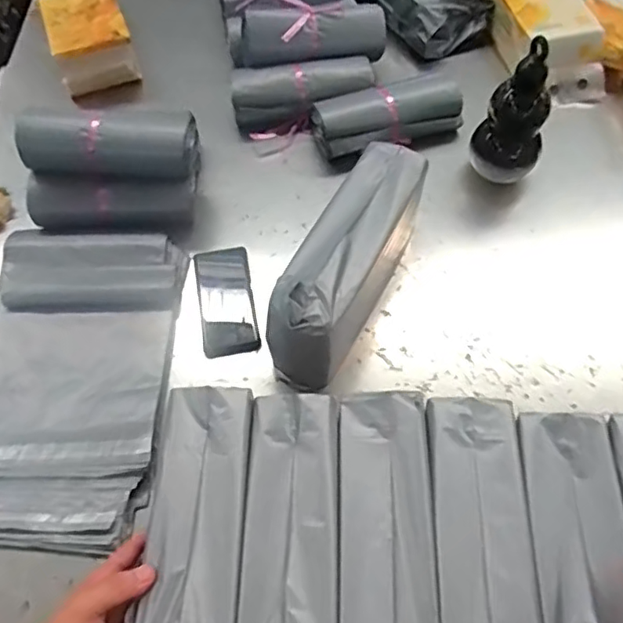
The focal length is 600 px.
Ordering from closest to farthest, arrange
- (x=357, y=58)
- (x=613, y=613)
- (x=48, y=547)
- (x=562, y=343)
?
(x=613, y=613) → (x=48, y=547) → (x=562, y=343) → (x=357, y=58)

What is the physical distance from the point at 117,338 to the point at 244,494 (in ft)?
1.10

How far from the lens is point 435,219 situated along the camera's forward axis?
0.92 m

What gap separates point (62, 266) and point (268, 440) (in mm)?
455

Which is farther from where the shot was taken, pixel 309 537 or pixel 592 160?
pixel 592 160

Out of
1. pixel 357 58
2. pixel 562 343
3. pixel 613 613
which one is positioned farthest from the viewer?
pixel 357 58

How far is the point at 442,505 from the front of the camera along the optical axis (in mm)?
564

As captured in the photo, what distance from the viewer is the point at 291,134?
1039 millimetres

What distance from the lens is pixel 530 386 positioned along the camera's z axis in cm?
78.1

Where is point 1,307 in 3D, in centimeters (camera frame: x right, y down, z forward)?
(-43.1, -0.5, 84.3)

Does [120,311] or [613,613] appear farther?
[120,311]

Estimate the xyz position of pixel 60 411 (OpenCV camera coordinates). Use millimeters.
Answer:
(-314, 125, 758)

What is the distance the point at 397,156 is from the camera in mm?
808

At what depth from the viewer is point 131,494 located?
70.1 cm

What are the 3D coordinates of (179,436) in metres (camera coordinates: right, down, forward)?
(-0.134, 0.128, 0.614)

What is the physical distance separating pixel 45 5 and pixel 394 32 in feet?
2.17

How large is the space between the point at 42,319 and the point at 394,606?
1.940 ft

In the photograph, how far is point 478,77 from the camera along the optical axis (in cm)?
116.4

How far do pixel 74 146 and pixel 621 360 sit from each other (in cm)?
80.5

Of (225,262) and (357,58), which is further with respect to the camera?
(357,58)

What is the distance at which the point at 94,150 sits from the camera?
86.2 centimetres

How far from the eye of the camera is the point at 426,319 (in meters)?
0.84

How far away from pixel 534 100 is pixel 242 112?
464mm
